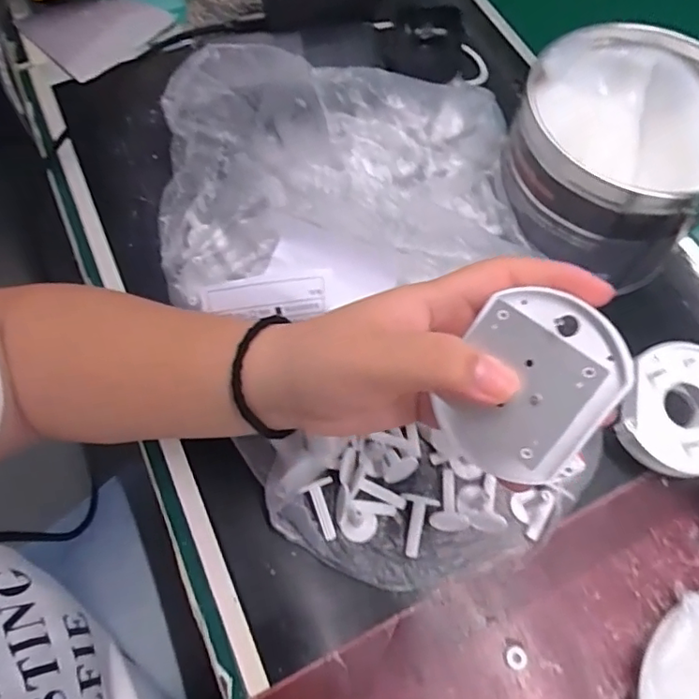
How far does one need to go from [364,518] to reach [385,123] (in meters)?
0.242

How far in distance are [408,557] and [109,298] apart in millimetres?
213

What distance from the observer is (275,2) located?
399 millimetres

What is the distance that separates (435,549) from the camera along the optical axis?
12.16 inches

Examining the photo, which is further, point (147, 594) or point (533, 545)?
point (147, 594)

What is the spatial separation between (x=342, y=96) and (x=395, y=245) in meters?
0.122

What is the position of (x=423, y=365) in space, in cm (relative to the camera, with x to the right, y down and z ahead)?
(2.5, 0.6, 19.4)

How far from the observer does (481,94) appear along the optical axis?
0.390m

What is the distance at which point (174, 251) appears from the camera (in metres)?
0.374

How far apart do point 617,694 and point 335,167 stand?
1.050 ft

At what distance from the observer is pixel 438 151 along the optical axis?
372mm

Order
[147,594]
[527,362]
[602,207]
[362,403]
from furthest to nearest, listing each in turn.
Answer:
[147,594] > [602,207] > [362,403] > [527,362]

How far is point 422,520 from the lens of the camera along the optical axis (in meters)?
0.305

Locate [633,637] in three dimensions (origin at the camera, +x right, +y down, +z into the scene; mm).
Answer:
(147, 149, 294)

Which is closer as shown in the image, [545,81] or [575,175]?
[575,175]

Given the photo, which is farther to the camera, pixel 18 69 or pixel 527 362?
pixel 18 69

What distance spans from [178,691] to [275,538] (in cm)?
21.3

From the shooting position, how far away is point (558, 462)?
0.660ft

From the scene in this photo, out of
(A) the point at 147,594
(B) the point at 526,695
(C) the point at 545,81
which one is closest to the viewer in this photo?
(B) the point at 526,695

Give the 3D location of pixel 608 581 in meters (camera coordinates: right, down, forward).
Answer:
(0.138, 0.124, 0.304)

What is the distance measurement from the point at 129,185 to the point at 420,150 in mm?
218

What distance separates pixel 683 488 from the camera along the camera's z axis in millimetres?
323

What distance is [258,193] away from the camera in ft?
1.221
